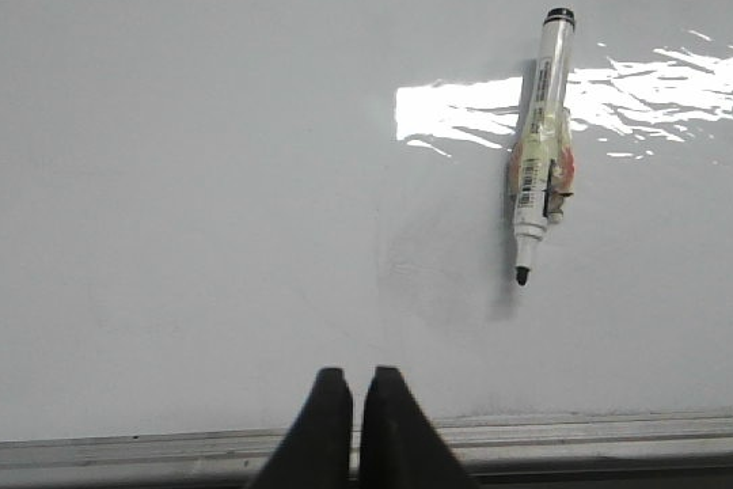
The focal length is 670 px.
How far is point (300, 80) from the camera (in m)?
0.342
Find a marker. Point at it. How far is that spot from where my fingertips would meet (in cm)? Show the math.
Where the fingertips would meet: at (355, 415), depth: about 11.6 cm
Marker: at (542, 163), depth: about 30.2 cm
Forward = object depth - fingertip depth = 30.2 - 11.6 = 18.6 cm
Right of the fingertips: about 8.4 cm
Down from the fingertips: about -6.1 cm
Total distance = sqrt(forward^2 + right^2 + down^2) = sqrt(18.6^2 + 8.4^2 + (-6.1)^2) = 21.3 cm
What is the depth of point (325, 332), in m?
0.298
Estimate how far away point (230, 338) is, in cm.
29.7
